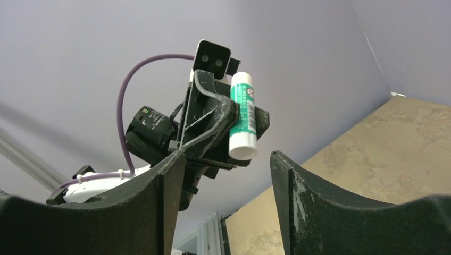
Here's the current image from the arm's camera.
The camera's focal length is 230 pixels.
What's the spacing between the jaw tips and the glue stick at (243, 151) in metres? approximately 0.02 m
